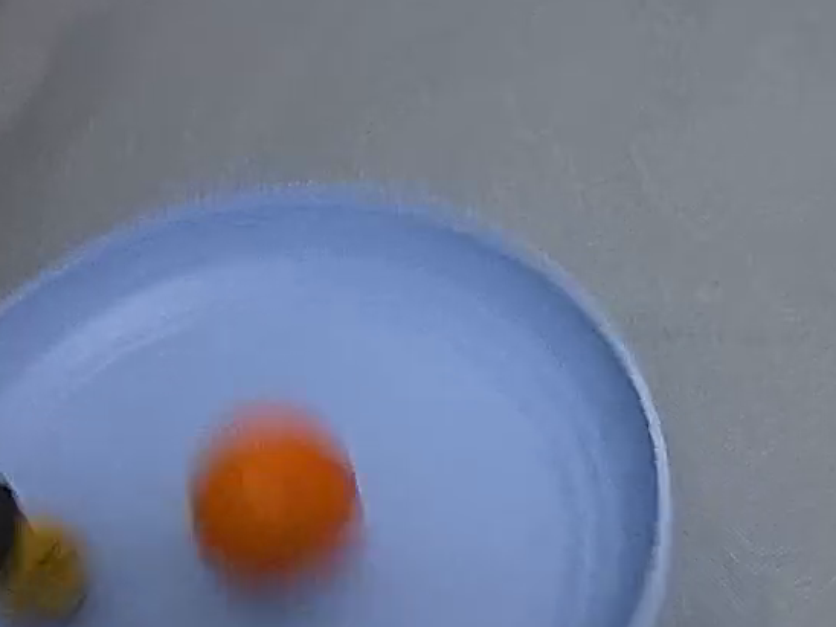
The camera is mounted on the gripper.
Suppose the smaller yellow fruit at pixel (46,572) gets towed away from the blurred orange fruit at pixel (275,501). Which side of the smaller yellow fruit at pixel (46,572) is at the front, right or left? Left
If the camera image were flipped horizontally, on which side of the smaller yellow fruit at pixel (46,572) would the blurred orange fruit at pixel (275,501) appear, right or left? Left
